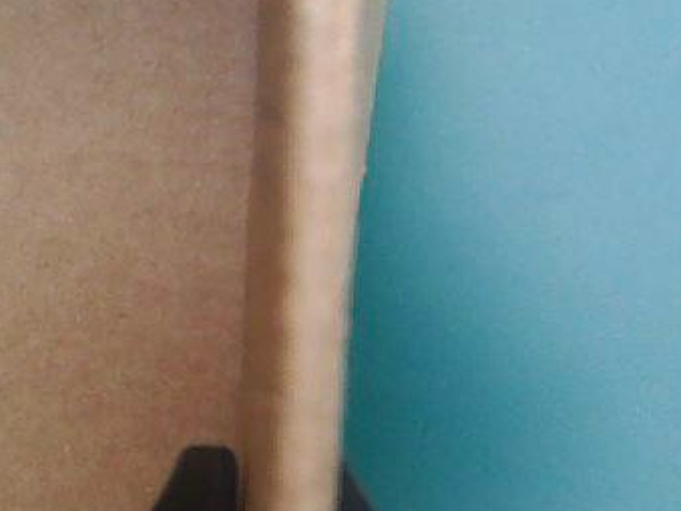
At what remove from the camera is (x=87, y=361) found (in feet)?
0.55

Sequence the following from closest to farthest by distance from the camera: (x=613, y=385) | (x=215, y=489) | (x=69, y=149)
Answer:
(x=215, y=489) < (x=69, y=149) < (x=613, y=385)

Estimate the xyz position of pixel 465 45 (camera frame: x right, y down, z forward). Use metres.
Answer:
(0.028, -0.048, 0.230)

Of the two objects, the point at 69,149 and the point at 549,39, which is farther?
the point at 549,39

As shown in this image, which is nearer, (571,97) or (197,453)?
(197,453)

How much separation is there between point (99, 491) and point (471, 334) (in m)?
0.10

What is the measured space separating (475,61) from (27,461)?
13.1cm

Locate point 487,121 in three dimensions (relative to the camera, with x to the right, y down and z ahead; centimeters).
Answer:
(3.3, -3.0, 22.9)

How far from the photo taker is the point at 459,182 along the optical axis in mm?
230

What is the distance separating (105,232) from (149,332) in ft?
0.06

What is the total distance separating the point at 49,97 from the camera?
0.16 metres

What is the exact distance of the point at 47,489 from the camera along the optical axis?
170 millimetres

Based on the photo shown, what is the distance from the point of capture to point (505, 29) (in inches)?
9.02

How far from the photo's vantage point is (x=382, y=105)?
23.2 centimetres

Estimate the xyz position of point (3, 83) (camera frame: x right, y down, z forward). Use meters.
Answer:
(-0.057, -0.029, 0.163)

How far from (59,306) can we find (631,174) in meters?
0.13

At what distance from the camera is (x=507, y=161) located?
0.23m

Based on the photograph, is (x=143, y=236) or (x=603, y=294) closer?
(x=143, y=236)

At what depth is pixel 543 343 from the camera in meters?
0.23

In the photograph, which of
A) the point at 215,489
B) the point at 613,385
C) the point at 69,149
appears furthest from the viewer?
the point at 613,385

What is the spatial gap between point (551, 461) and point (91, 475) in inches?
4.23

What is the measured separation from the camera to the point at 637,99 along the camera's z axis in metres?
0.23

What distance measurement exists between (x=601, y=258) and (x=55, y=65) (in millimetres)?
127
